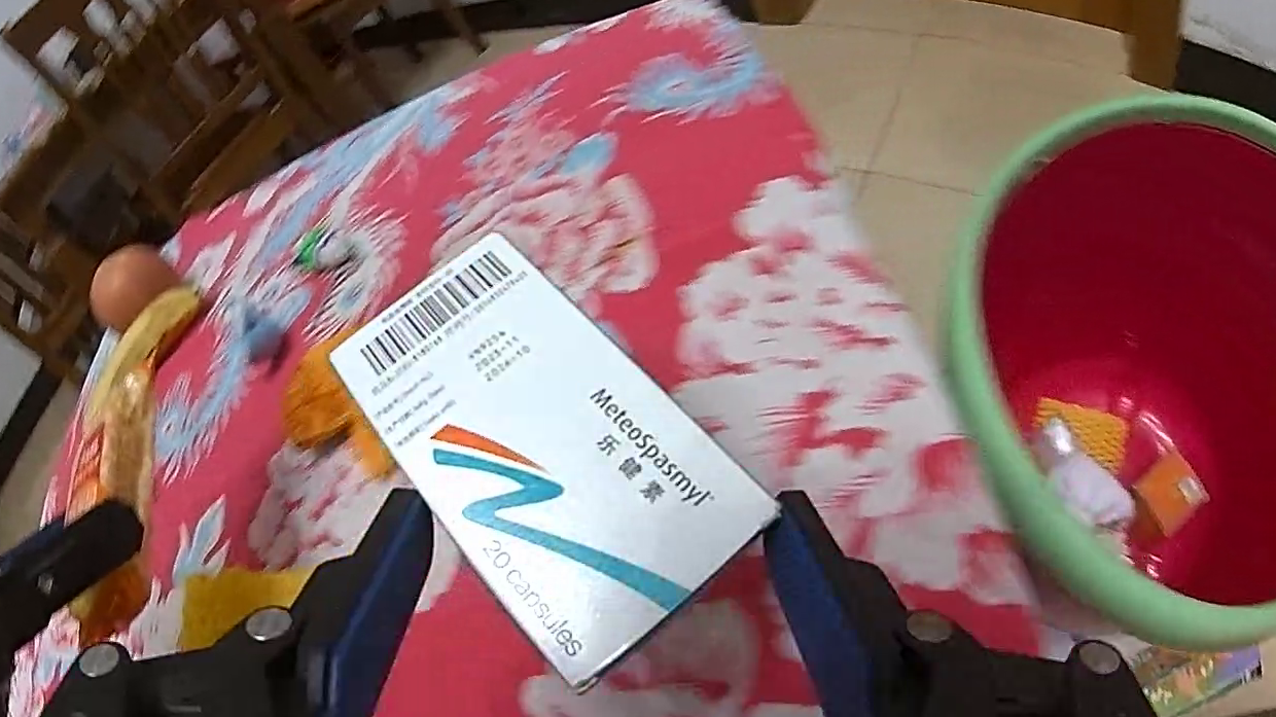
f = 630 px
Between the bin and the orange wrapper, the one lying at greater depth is the orange wrapper.
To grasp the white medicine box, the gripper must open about 2 inches.
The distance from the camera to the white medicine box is 4 inches.
